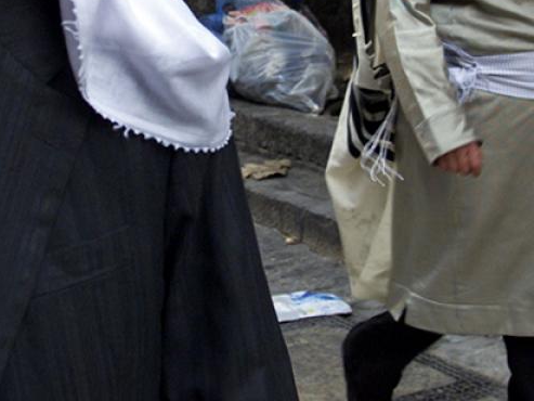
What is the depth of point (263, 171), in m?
6.12
